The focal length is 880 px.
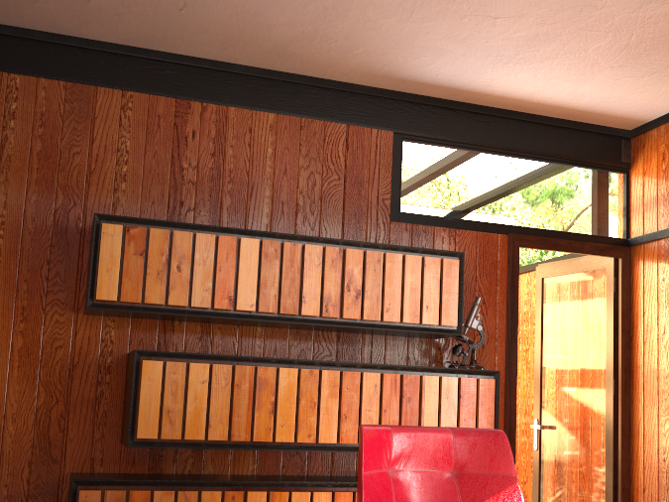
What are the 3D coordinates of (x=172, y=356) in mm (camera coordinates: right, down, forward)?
(-662, 434, 3628)

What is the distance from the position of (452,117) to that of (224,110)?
1169 mm

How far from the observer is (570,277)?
5.05 meters

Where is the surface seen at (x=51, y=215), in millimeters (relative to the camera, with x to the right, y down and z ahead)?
(-1217, -149, 3853)

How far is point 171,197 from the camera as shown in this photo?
158 inches

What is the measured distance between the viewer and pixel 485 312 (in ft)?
14.4

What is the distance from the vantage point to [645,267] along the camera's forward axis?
4.57m

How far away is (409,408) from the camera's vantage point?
12.7ft

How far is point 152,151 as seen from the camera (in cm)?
403

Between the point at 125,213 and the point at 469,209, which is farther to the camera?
the point at 469,209

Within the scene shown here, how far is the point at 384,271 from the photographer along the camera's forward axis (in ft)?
13.0

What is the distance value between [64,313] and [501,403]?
2.12 meters

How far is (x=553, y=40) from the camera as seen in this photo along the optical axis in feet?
12.2

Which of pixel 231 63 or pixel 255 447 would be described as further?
pixel 231 63

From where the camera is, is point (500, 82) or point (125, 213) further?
point (500, 82)

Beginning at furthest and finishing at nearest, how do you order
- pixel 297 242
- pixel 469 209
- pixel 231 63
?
pixel 469 209 > pixel 231 63 > pixel 297 242

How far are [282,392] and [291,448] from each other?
24cm

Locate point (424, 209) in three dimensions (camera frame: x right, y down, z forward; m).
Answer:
(0.45, -0.21, 4.41)

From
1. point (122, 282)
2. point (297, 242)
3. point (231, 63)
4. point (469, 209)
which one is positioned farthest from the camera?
point (469, 209)

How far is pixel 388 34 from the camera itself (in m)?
3.75

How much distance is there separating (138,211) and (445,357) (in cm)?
161

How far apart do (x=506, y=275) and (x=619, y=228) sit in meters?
0.77

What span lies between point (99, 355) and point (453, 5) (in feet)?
6.80
